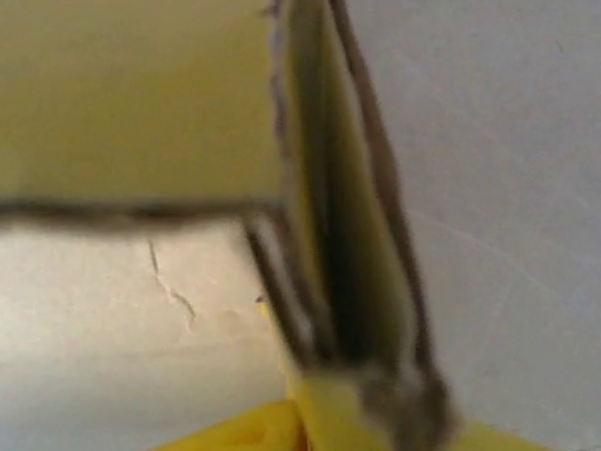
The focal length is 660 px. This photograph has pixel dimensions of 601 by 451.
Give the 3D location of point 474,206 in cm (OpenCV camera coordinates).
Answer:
(3.5, -0.4, 12.9)

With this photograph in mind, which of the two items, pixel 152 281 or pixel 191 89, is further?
pixel 152 281

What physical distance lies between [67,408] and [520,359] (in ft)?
0.31

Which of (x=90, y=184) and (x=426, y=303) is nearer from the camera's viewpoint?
(x=90, y=184)

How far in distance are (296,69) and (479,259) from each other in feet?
0.18

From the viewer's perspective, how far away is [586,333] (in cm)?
13.5

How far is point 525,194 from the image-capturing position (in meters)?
0.13

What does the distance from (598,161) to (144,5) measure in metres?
0.09

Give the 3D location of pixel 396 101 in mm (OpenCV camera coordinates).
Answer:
(19, -24, 124)

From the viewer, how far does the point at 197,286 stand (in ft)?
0.43

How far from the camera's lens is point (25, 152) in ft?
0.34

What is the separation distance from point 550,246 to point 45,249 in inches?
3.94

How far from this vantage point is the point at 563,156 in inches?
4.95

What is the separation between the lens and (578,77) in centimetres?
12.2

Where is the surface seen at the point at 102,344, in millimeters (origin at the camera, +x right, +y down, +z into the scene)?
(-40, 24, 137)

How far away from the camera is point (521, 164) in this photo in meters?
0.13

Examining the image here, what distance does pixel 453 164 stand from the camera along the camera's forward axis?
12.7 cm

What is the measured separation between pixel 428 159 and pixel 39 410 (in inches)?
3.76

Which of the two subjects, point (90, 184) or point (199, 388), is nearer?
point (90, 184)

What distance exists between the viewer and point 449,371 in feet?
0.45
